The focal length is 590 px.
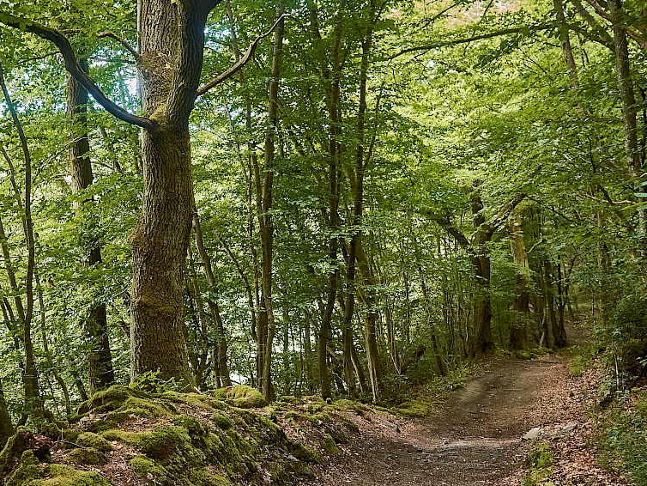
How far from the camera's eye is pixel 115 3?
9.15m

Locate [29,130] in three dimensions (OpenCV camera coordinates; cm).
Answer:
(-506, -194, 979)

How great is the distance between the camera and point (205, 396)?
7942 millimetres

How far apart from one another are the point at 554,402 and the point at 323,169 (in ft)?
24.1

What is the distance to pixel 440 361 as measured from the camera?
70.8 feet

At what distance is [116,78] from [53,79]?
152cm

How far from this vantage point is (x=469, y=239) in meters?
20.5

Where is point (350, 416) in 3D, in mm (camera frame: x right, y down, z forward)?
(515, 3493, 11894)

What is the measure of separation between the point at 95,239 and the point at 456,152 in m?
8.68

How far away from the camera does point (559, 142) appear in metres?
7.92

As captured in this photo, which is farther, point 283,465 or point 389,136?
point 389,136

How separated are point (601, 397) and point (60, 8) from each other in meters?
9.42

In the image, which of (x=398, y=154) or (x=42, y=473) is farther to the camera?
(x=398, y=154)

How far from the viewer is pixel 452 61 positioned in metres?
15.0

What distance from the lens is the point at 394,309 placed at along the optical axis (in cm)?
2099

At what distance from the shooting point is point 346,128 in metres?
12.1

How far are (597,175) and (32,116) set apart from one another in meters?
9.59

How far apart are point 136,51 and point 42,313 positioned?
495 centimetres

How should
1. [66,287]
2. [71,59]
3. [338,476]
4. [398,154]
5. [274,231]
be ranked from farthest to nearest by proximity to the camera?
[398,154] > [274,231] > [66,287] > [338,476] > [71,59]

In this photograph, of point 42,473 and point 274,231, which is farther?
point 274,231

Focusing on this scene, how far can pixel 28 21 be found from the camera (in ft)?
18.1

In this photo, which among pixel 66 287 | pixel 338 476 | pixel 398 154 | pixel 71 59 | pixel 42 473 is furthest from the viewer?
pixel 398 154

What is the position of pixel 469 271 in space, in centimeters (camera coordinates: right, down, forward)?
(469, 100, 2045)
